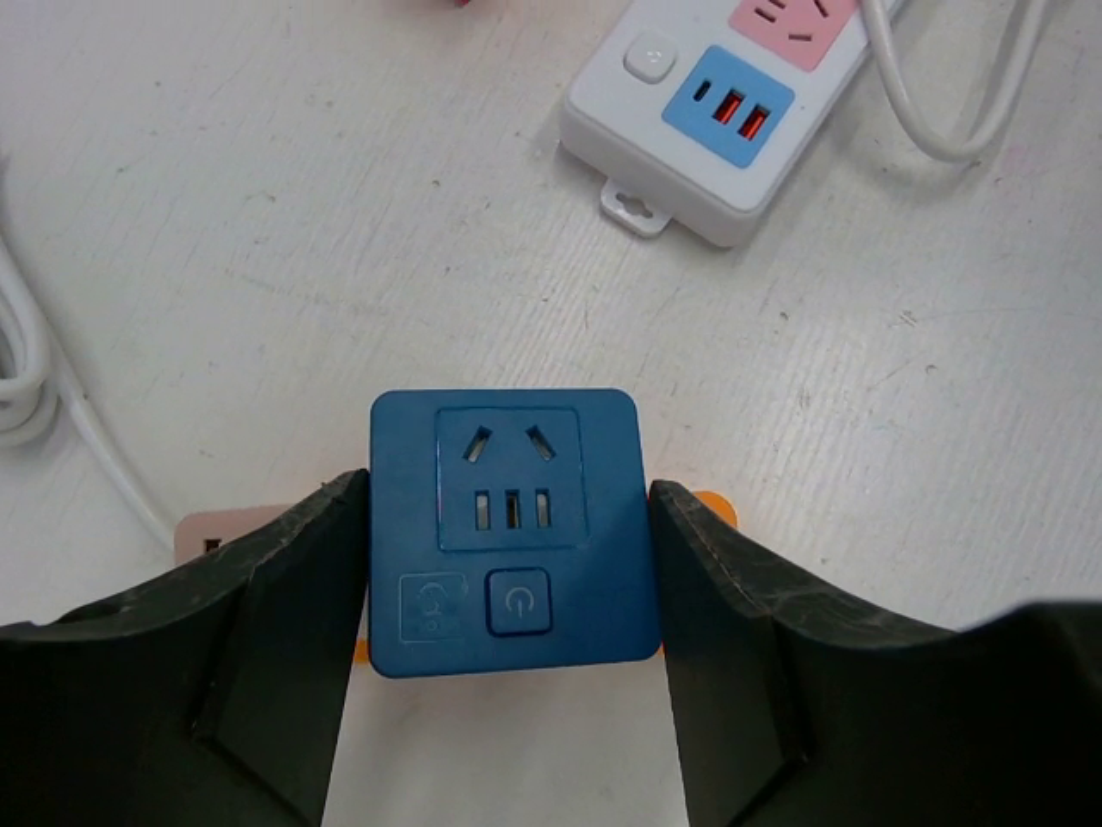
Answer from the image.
Q1. Check whether the blue cube plug at column 513, row 564 measures more than 0.09 m from side to side. Reply YES or NO.
A1. NO

Q2. how far is the blue cube plug at column 513, row 564 from the white power strip at column 701, row 99 in real life
Report lengths in metres. A rough figure will do. Leave out the unit.
A2. 0.17

Q3. The blue cube plug at column 513, row 564 or the white power strip at column 701, row 99: which one is nearer the camera?
A3. blue cube plug

